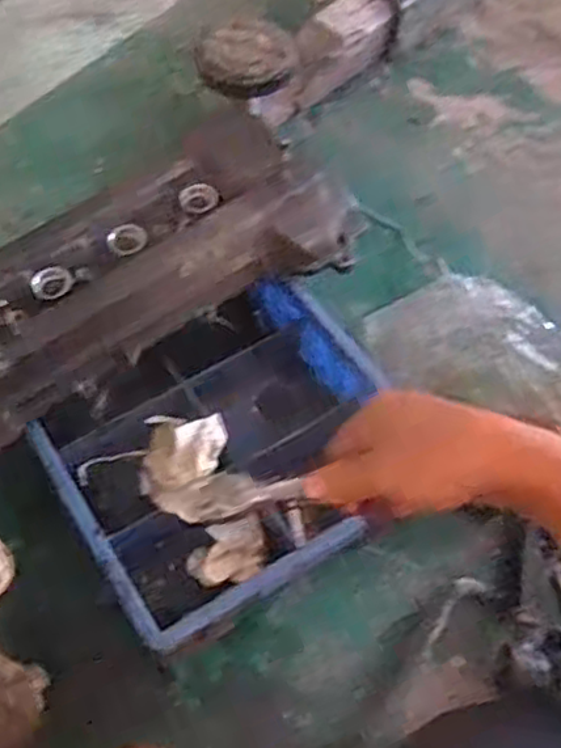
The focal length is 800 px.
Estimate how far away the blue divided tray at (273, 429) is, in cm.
78.8
